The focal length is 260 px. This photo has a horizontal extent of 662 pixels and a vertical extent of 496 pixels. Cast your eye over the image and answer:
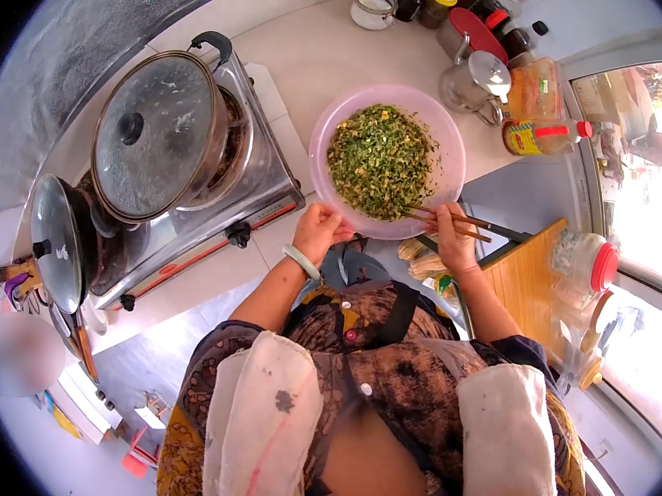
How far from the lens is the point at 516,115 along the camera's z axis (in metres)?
0.40

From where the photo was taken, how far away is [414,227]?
0.45 m

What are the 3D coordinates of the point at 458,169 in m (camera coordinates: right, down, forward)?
(0.240, -0.148, 0.422)

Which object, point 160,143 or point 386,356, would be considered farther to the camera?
point 160,143

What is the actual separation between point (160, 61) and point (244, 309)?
0.39 meters

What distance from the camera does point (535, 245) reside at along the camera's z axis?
1.558 ft

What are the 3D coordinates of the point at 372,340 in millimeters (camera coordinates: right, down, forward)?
(46, 107, 278)

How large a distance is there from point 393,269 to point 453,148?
35.93 inches

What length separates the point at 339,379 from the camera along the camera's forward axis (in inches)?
8.01

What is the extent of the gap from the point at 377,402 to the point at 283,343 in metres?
0.09

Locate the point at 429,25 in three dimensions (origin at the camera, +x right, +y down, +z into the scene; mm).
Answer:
(224, -532, 397)

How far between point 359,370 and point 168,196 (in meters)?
0.30

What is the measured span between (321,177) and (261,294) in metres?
0.23

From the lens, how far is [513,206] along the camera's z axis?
0.74 metres

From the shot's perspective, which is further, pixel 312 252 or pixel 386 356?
pixel 312 252

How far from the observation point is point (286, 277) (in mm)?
360

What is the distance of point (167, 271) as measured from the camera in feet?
1.60

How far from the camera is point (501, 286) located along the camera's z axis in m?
0.51

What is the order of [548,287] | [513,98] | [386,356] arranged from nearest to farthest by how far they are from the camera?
[386,356]
[513,98]
[548,287]

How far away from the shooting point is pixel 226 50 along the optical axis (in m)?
0.23

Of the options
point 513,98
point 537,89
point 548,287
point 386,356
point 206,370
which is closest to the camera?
point 386,356

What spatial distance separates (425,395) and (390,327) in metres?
0.12

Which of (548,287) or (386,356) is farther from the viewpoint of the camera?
(548,287)
